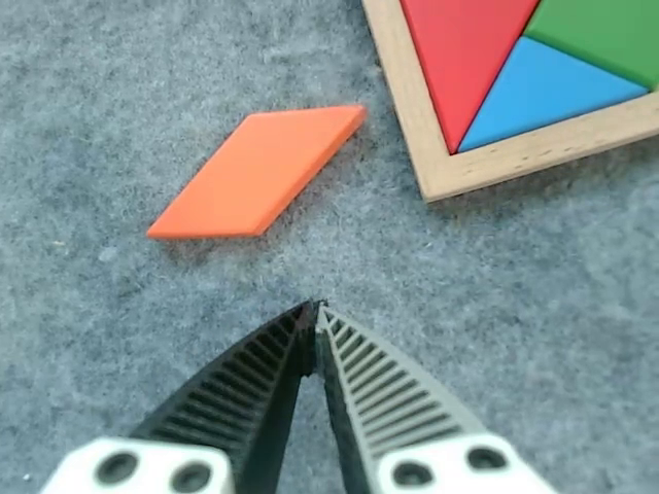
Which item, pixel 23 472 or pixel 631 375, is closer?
pixel 631 375

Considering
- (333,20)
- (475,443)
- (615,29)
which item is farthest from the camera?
(333,20)

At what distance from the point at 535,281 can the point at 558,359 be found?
0.021 metres

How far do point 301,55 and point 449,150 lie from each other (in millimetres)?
55

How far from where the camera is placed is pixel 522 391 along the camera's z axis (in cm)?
12.3

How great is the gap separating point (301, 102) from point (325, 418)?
93mm

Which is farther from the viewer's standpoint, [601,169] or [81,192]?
[81,192]

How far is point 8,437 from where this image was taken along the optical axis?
151mm

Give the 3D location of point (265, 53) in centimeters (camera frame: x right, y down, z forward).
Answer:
(-2.0, -6.0, 14.4)

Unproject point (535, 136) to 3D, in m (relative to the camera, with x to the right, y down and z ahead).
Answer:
(0.053, -0.028, 0.119)

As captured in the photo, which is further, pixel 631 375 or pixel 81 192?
pixel 81 192

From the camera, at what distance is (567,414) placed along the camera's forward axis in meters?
0.121

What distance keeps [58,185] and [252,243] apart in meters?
0.070

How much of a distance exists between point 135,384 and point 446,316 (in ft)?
0.316

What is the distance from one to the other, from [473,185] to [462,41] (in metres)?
0.039

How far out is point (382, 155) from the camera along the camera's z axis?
0.135 meters

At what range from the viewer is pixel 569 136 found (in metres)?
0.118

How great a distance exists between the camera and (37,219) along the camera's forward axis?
15.5cm

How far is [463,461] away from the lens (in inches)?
2.93

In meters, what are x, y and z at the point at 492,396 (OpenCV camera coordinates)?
(0.044, 0.040, 0.125)

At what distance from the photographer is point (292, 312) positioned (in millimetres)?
122

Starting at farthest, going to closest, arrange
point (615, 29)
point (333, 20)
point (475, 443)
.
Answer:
point (333, 20) > point (615, 29) > point (475, 443)

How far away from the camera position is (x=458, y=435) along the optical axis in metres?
0.083
